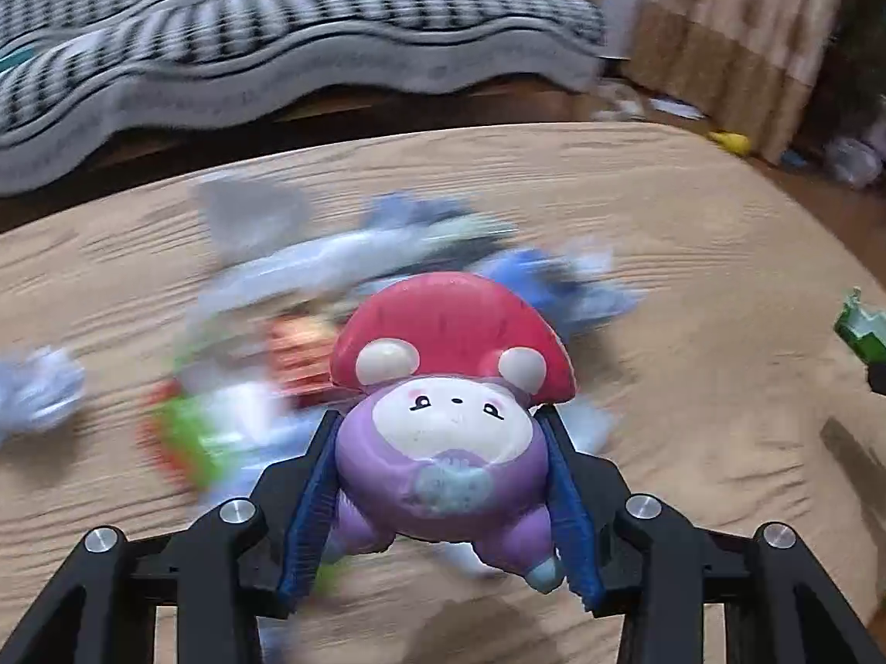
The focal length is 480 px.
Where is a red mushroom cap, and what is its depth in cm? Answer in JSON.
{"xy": [443, 321], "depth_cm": 11.6}
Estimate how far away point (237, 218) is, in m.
0.259
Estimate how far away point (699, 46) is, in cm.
167.3
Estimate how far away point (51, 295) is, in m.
0.266
